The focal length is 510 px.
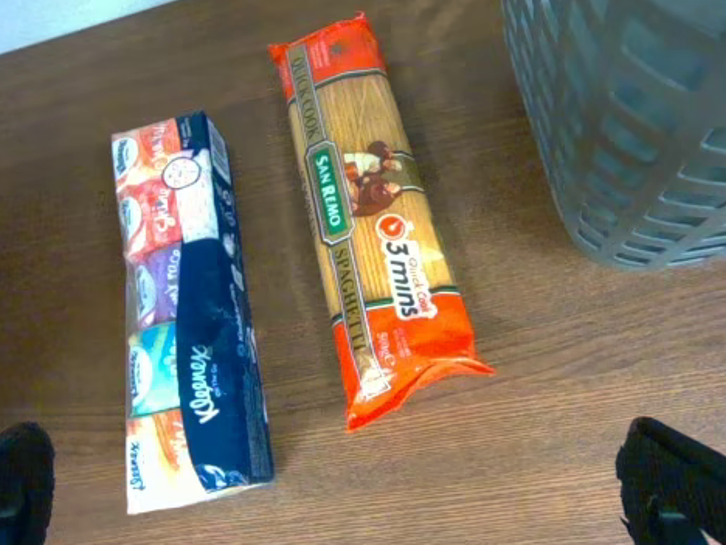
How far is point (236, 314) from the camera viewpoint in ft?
1.07

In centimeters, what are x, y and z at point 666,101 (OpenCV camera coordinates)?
(8.7, -4.9, 14.3)

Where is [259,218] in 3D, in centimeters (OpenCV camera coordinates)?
(-8.0, -4.2, 39.3)

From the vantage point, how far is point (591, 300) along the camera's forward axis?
321 millimetres

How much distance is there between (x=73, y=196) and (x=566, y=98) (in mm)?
410

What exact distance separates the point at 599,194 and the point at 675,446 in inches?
6.69

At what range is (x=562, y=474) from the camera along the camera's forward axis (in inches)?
11.54

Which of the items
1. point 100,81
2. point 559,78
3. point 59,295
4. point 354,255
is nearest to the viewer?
point 559,78

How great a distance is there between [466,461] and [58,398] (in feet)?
0.99

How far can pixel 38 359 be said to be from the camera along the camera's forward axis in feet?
1.29

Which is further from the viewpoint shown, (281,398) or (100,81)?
(100,81)

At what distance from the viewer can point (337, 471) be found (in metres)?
0.32

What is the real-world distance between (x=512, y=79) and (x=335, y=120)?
0.465 ft

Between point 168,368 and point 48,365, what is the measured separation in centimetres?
15.8

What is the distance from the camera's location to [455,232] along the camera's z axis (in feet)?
1.17

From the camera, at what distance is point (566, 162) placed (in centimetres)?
24.5

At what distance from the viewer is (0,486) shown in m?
0.08

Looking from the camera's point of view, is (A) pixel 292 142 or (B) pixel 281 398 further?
(A) pixel 292 142

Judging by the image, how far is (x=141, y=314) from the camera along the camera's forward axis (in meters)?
0.32

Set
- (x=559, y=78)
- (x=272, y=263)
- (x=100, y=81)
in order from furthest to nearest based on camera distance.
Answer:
(x=100, y=81) > (x=272, y=263) > (x=559, y=78)

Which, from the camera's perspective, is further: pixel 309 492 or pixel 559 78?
pixel 309 492

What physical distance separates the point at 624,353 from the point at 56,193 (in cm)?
47.0

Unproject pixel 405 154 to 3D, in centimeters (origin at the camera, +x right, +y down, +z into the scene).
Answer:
(3.0, -8.3, 35.3)
